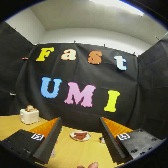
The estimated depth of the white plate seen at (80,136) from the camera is 21.4 in.
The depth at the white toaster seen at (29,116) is 21.7 in.
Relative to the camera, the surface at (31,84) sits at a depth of 39.1 in.
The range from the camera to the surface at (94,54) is 41.7 in.
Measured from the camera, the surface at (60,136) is 18.6 in away.
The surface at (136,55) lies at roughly 42.4 in from the camera.
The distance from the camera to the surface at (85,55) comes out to 41.8 in.
